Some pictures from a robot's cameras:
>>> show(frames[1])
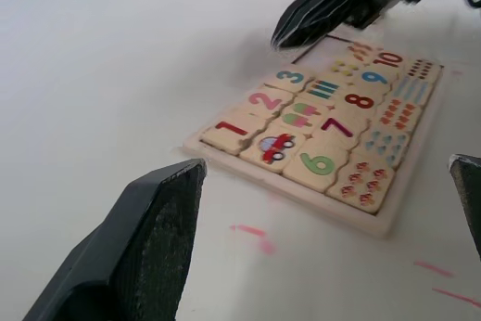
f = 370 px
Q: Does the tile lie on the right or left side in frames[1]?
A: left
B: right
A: B
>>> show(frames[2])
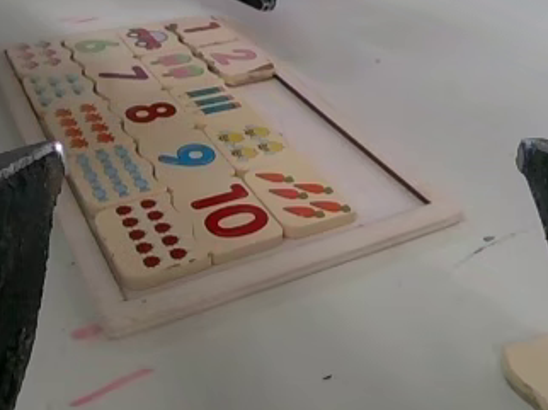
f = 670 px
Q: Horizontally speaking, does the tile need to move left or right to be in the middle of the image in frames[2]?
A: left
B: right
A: B
